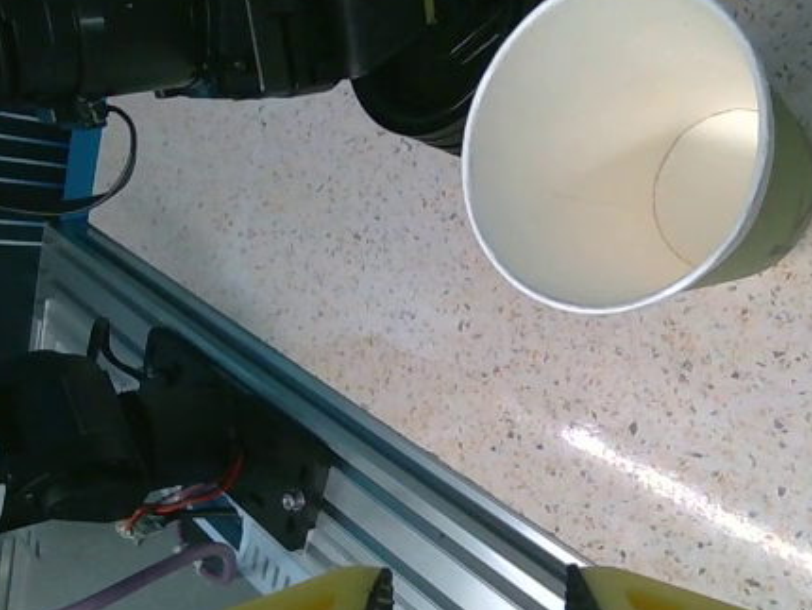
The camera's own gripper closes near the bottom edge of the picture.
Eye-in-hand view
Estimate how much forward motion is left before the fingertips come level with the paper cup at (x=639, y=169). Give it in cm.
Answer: Around 21.2 centimeters to go.
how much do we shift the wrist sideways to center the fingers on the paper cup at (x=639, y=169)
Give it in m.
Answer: My estimate is 0.063 meters to the right.
